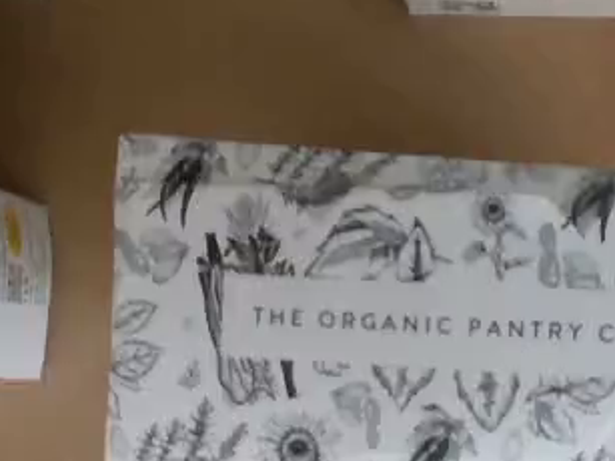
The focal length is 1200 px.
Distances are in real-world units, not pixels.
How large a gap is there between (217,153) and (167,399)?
44 mm

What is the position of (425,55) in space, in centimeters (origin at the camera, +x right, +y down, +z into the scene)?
(3.9, -5.7, 39.7)

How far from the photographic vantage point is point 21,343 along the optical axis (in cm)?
38.1

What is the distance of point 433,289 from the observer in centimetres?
20.2

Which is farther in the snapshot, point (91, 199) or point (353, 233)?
point (91, 199)

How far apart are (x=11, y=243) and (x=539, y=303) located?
0.704 feet

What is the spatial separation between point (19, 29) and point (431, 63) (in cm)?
13.9

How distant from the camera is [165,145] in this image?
21.7 cm

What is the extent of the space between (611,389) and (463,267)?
0.03m

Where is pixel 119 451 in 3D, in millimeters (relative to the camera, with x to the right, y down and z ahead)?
(-33, 39, 213)

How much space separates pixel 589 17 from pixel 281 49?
10.0 cm

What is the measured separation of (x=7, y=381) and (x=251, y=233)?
0.731 ft

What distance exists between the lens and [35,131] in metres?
0.41

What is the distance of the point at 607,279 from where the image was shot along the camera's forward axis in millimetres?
196

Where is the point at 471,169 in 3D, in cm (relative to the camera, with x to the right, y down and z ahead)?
(2.8, -1.0, 20.7)

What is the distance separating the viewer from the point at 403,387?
0.665 feet

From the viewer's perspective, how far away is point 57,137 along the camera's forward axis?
412mm

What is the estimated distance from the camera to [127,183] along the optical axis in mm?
216

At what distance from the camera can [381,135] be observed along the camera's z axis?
1.301 ft

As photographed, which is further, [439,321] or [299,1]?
[299,1]
